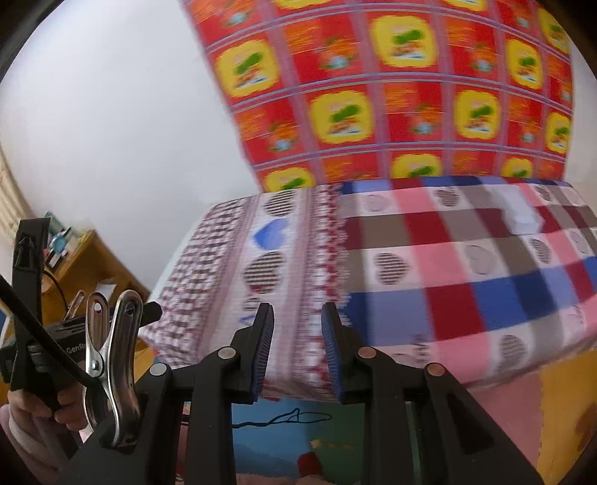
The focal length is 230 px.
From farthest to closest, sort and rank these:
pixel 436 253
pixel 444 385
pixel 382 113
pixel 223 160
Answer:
pixel 223 160
pixel 382 113
pixel 436 253
pixel 444 385

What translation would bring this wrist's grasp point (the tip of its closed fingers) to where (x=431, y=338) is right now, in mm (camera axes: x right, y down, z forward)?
(152, 67, 91)

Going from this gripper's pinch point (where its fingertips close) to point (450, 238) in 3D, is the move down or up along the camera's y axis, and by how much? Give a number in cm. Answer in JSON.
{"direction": "up", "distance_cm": 5.4}

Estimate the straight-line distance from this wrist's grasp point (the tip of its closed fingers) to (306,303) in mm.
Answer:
183

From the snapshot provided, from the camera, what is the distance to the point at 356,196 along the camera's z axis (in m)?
0.44

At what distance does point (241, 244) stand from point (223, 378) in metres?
0.38

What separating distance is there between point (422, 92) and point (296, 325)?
0.45m

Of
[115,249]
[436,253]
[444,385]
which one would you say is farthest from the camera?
[115,249]

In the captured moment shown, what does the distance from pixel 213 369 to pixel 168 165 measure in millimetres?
615

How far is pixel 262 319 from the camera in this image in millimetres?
105

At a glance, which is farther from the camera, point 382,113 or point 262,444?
point 262,444

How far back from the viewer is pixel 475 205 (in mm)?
335

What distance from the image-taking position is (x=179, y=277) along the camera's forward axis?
42.3cm

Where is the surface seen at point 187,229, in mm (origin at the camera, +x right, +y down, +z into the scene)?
(-371, -69, 703)

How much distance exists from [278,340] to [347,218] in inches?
9.55

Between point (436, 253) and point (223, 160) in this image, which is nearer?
point (436, 253)

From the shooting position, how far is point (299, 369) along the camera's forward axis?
244 millimetres

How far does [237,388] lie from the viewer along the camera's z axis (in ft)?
0.21

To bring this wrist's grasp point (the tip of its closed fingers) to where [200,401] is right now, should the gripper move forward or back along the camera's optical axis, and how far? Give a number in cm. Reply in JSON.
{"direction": "back", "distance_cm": 7.7}

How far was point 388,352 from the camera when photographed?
227 mm

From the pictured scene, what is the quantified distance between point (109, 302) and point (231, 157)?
1175mm

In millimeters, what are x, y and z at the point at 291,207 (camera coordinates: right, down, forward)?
(-16, -88, 472)

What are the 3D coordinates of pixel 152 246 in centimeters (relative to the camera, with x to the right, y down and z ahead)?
(-61.8, -1.3, 82.8)

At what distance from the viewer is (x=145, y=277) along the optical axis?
1067 millimetres

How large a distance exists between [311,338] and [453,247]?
0.25 meters

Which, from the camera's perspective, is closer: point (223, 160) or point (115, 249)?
point (223, 160)

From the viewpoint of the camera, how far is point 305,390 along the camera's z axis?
0.25 m
